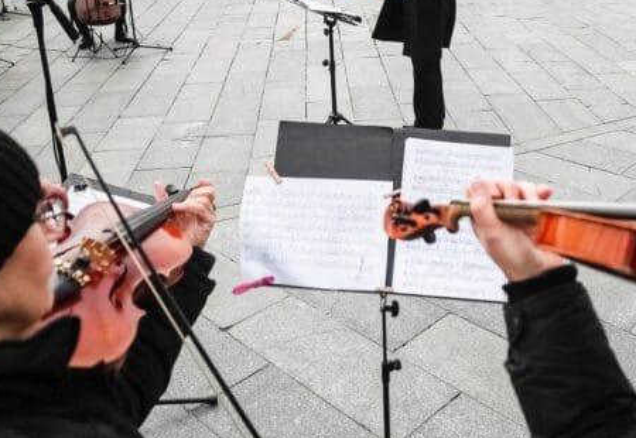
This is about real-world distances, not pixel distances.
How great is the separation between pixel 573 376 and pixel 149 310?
1.02 meters

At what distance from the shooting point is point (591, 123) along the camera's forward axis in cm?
524

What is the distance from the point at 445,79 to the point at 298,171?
4.86m

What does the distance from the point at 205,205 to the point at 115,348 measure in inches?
21.4

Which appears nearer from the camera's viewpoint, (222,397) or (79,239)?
(79,239)

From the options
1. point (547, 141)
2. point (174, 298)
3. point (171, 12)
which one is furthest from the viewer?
point (171, 12)

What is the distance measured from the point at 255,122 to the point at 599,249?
189 inches

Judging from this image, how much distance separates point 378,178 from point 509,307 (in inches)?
31.9

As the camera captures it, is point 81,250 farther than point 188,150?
No

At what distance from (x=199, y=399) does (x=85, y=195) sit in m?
1.03

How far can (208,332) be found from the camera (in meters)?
3.31

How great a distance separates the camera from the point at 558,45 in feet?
24.0

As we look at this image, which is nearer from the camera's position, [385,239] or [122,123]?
[385,239]

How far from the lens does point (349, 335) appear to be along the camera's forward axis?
320cm

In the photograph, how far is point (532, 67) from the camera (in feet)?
21.8

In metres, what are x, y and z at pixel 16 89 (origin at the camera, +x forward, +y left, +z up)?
(6.94, 2.97, 1.32)

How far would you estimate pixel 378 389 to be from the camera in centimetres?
289

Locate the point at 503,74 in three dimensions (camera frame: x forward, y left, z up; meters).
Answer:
(6.50, -1.87, 1.46)

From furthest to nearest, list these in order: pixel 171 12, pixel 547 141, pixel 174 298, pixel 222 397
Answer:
1. pixel 171 12
2. pixel 547 141
3. pixel 222 397
4. pixel 174 298

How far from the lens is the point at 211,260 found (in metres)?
1.87

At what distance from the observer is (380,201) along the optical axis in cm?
187

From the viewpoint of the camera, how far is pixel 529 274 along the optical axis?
1135mm

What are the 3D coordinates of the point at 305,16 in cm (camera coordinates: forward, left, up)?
(882, 16, 273)
